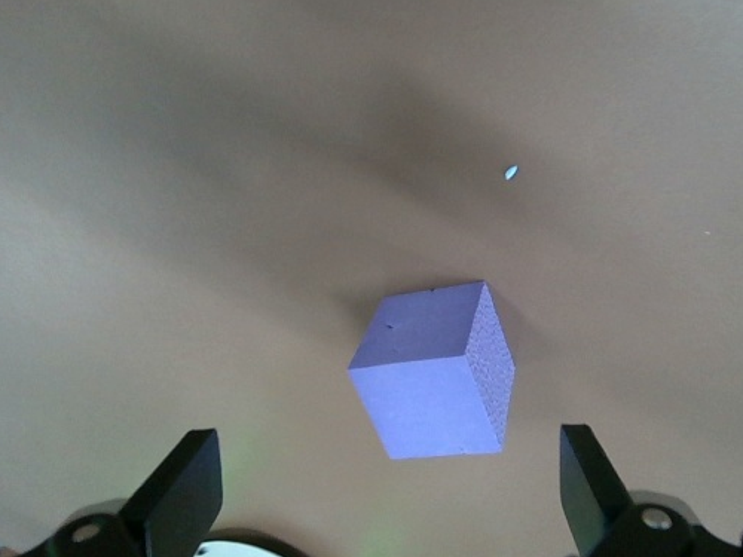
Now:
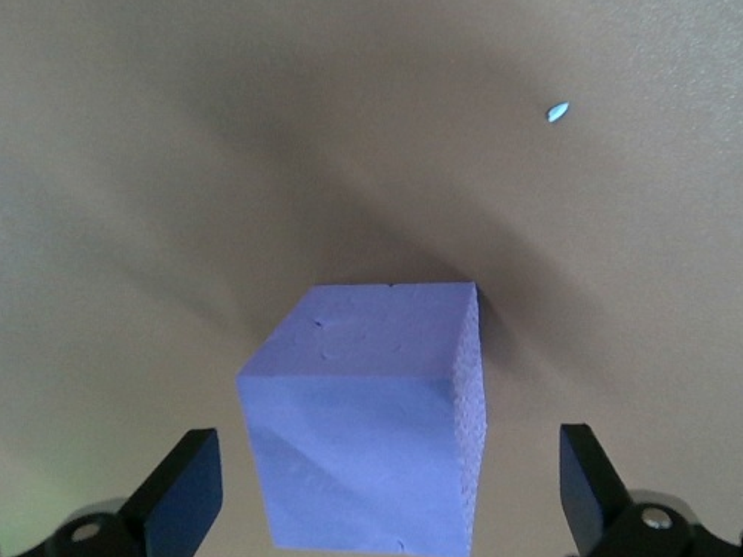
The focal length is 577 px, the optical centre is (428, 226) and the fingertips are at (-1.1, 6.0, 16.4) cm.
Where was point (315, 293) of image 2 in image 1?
[385, 303]
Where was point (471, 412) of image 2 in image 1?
[494, 365]
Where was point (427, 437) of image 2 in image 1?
[460, 388]
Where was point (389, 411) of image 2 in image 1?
[436, 377]
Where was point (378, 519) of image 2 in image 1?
[444, 436]
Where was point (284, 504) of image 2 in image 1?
[390, 435]
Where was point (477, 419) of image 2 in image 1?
[502, 367]
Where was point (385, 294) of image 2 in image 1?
[429, 298]
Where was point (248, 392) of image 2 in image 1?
[355, 377]
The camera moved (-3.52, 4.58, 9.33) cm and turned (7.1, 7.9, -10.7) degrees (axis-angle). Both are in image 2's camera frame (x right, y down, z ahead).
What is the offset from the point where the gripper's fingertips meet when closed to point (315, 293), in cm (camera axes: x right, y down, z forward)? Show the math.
Match in image 1: (385, 303)
Lens distortion: small
Corrected for the turn = (385, 303) rotated by (-7.1, -7.9, 10.7) degrees = (281, 362)
Parallax in y = 362 - 293 = 69 px
Pixels from centre = 362 - 226 = 136 px
Depth = (focal length * move down - pixels from centre * move ahead) / parallax = (577 * 4.58 - 136 * 9.33) / 69 = (2642.66 - 1268.88) / 69 = 1373.78 / 69 = 19.9 cm
Right of the camera = (x - centre x) * depth / focal length = (315 - 428) * 19.9 / 577 = -3.9 cm
Down from the camera = (y - centre y) * depth / focal length = (293 - 226) * 19.9 / 577 = 2.3 cm
Offset = (right, down, depth) - fingertips = (-3.9, 2.3, 19.9) - (-1.1, 6.0, 16.4) = (-2.8, -3.7, 3.5) cm
Would the fingertips close on that exact spot? no
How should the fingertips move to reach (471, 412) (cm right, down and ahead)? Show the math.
Match in image 1: (494, 365)
Lens distortion: small
Corrected for the turn = (494, 365) rotated by (-7.1, -7.9, 10.7) degrees = (381, 445)
Parallax in x = 381 - 471 = -90 px
Pixels from centre = 381 - 428 = -47 px
Depth = (focal length * move right - pixels from centre * move ahead) / parallax = (577 * (-3.52) - (-47) * 9.33) / (-90) = (-2031.04 - (-438.51)) / (-90) = -1592.53 / (-90) = 17.7 cm
Right of the camera = (x - centre x) * depth / focal length = (471 - 428) * 17.7 / 577 = 1.3 cm
Down from the camera = (y - centre y) * depth / focal length = (412 - 226) * 17.7 / 577 = 5.7 cm
Offset = (right, down, depth) - fingertips = (1.3, 5.7, 17.7) - (-1.1, 6.0, 16.4) = (2.4, -0.3, 1.3) cm
Would the fingertips close on that exact spot? maybe
